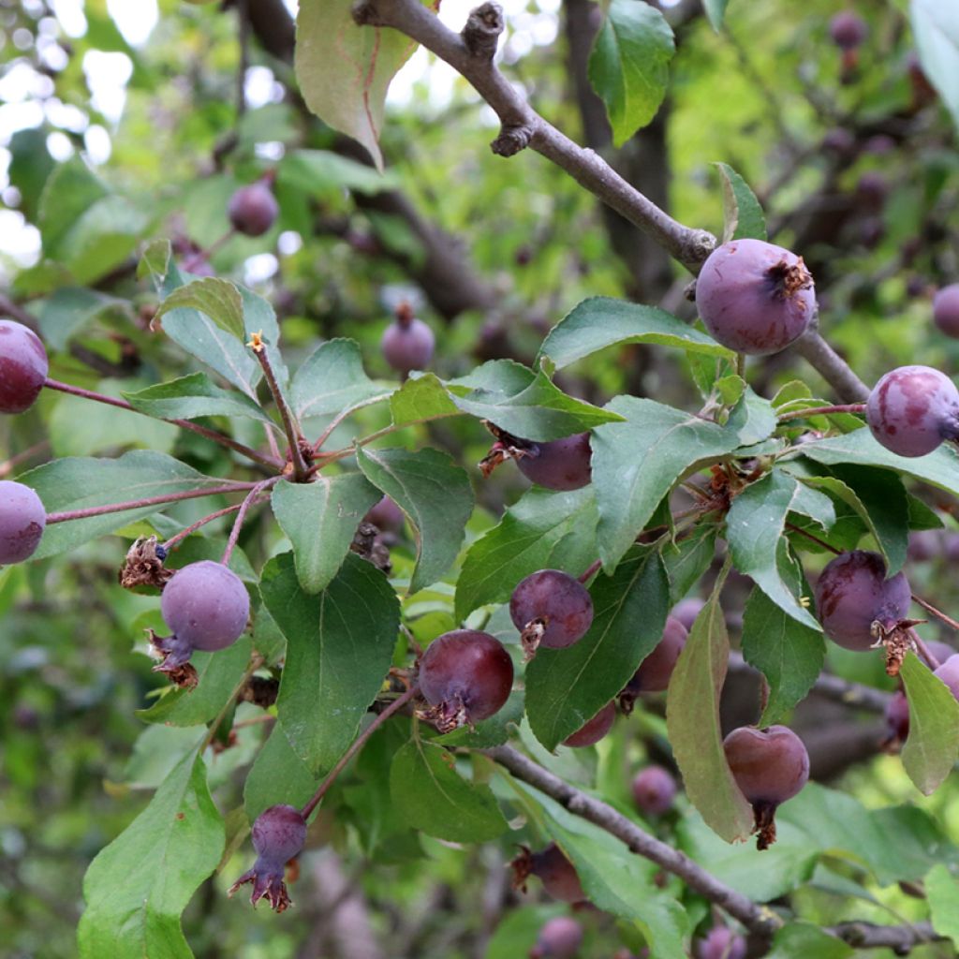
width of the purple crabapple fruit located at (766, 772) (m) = 0.014
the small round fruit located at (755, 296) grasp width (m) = 0.021
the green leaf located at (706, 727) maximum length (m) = 0.045
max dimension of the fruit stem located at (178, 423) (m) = 0.048
